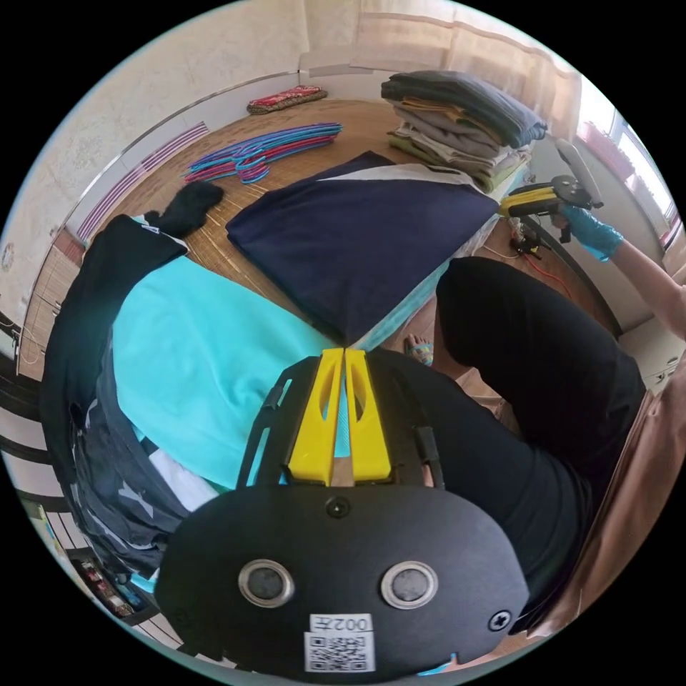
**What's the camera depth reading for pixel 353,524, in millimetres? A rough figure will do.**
Pixel 353,524 sits about 41 mm away.

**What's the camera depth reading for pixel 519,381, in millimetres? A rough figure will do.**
Pixel 519,381 sits about 220 mm away.

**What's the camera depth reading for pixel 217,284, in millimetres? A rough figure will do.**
Pixel 217,284 sits about 225 mm away.

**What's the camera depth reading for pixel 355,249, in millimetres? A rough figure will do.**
Pixel 355,249 sits about 233 mm away.

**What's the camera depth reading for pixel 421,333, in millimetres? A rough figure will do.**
Pixel 421,333 sits about 800 mm away.

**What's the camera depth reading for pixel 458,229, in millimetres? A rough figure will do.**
Pixel 458,229 sits about 246 mm away.

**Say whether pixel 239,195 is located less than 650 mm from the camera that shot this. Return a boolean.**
True

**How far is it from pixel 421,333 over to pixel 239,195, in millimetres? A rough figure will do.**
I get 770 mm.

